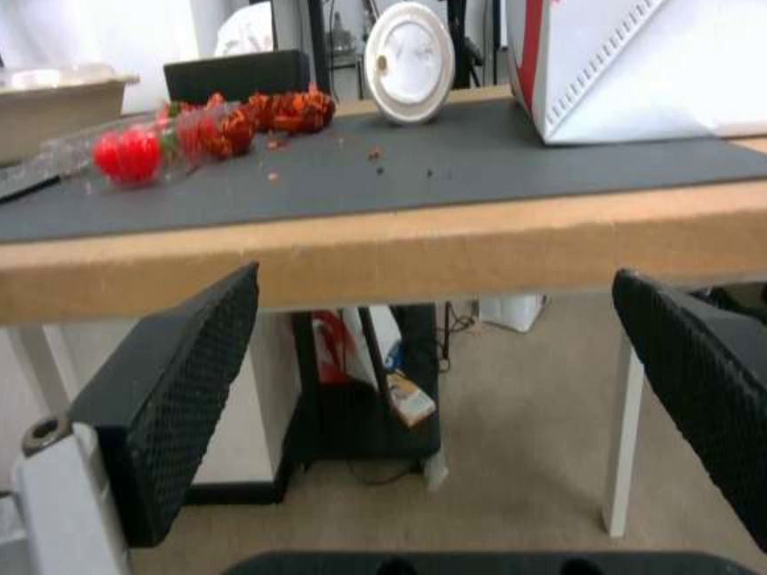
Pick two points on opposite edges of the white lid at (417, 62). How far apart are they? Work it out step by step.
Actual size ≈ 8.8 cm
Edge pixels: (365, 62), (453, 62)
Size in pixels = 453 - 365 = 88 px
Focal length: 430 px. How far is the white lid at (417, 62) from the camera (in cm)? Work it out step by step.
Distance from the camera = focal length × actual size / size in pixels = 430 × 8.8 / 88 = 43.0 cm
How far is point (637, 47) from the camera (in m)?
0.25
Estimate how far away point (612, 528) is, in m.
0.94
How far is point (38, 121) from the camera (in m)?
0.48
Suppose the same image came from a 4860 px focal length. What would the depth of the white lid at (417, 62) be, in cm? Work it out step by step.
Distance from the camera = focal length × actual size / size in pixels = 4860 × 8.8 / 88 = 486.0 cm
